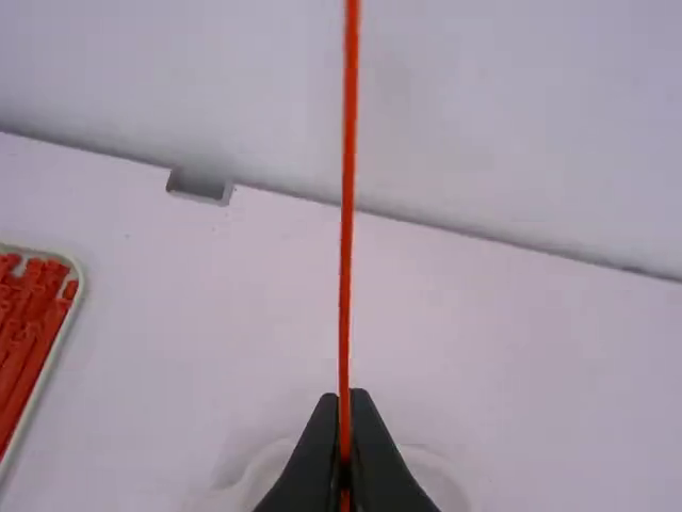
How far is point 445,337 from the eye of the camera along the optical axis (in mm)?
426

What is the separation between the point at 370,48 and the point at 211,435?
0.336 meters

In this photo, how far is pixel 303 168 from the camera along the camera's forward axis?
17.89 inches

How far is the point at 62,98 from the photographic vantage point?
39.6 cm

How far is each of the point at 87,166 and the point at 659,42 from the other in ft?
1.670

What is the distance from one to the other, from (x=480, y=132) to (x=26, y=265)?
42.3cm

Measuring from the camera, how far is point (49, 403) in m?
0.318

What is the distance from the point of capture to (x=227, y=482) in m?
0.324

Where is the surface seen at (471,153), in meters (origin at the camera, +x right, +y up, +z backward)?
(0.130, 0.109, -0.421)

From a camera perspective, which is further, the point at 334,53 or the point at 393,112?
the point at 393,112

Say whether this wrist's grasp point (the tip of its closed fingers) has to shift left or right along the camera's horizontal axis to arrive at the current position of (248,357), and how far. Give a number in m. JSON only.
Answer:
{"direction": "left", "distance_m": 0.084}

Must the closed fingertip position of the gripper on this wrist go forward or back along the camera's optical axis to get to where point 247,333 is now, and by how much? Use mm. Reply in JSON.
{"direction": "forward", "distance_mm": 285}

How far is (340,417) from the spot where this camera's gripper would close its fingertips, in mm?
19

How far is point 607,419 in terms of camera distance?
42.9 cm

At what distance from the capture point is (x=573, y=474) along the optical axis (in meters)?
0.394

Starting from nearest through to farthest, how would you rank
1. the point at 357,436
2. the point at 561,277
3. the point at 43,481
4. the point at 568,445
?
the point at 357,436
the point at 43,481
the point at 568,445
the point at 561,277

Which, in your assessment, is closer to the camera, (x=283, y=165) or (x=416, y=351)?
(x=416, y=351)

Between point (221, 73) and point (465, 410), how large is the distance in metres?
0.379

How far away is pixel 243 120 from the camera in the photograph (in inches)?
15.89

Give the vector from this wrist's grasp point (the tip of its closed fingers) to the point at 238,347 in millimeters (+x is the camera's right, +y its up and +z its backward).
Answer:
(-94, -42, -277)

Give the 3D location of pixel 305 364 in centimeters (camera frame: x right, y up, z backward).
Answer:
(-3.4, -9.4, -38.0)

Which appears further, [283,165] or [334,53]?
[283,165]

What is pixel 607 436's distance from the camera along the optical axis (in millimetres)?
421

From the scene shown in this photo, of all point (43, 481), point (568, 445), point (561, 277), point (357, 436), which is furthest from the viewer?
point (561, 277)

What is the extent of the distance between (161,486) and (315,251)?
0.801ft

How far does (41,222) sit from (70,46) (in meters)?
0.156

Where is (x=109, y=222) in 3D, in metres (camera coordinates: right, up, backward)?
(-0.222, 0.037, -0.395)
